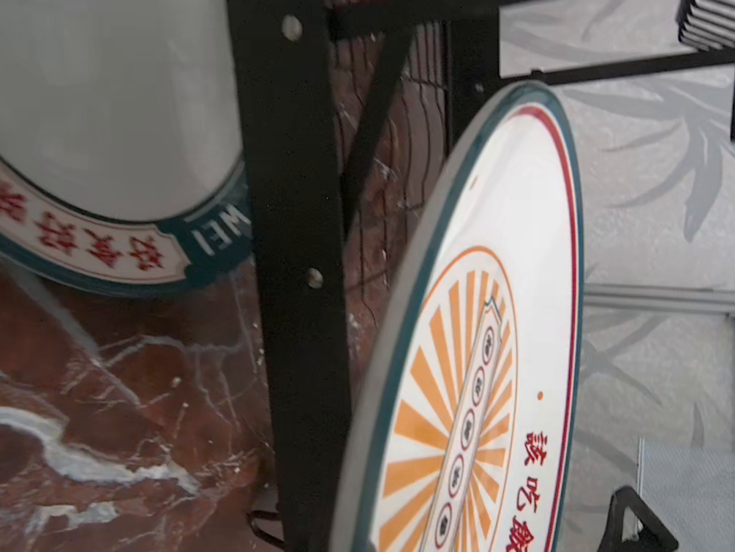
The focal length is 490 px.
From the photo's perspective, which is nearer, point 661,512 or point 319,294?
point 319,294

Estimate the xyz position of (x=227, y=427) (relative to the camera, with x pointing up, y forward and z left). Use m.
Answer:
(-0.076, 0.257, 0.075)

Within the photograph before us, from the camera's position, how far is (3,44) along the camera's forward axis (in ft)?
0.495

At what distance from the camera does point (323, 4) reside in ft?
0.615

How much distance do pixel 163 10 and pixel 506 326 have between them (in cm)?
18.3

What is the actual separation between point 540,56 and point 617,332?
56.6 cm

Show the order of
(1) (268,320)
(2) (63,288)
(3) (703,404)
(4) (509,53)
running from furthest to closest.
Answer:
(3) (703,404) → (4) (509,53) → (1) (268,320) → (2) (63,288)

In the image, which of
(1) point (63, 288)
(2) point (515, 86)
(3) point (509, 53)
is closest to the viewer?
(2) point (515, 86)

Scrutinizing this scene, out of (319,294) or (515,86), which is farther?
(319,294)

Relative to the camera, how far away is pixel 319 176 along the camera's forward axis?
0.204 meters

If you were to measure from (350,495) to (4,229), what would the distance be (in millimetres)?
133

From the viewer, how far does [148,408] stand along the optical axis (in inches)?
8.38

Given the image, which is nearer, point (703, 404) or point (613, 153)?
point (613, 153)

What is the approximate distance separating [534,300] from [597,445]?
814 mm

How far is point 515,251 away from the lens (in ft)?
0.568

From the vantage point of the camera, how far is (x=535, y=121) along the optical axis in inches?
5.41

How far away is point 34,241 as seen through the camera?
0.148 metres

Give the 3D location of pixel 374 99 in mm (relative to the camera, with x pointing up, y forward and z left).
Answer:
(64, 194, -2)

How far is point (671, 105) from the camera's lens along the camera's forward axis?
0.612 metres

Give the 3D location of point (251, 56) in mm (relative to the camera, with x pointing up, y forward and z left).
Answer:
(87, 208, 49)

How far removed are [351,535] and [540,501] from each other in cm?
18.1

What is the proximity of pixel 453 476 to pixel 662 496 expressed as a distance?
836mm

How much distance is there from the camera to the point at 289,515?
0.251 m
